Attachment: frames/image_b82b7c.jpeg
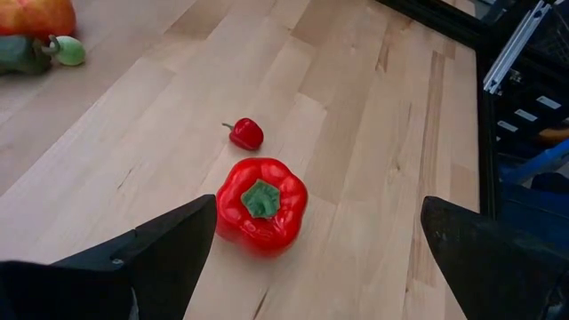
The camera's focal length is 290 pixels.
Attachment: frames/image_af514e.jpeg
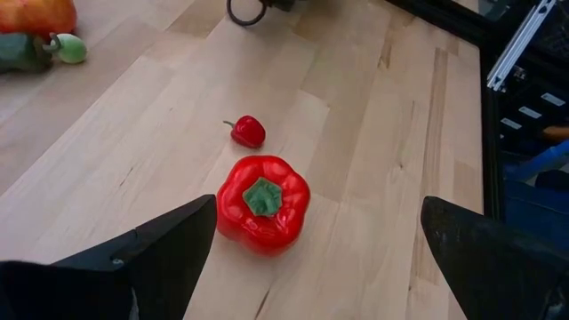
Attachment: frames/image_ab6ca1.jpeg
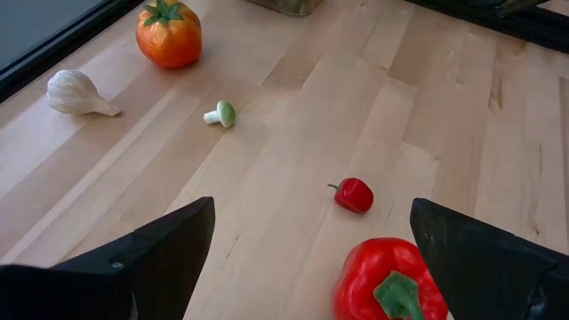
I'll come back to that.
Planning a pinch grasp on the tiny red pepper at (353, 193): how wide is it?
0.036 meters

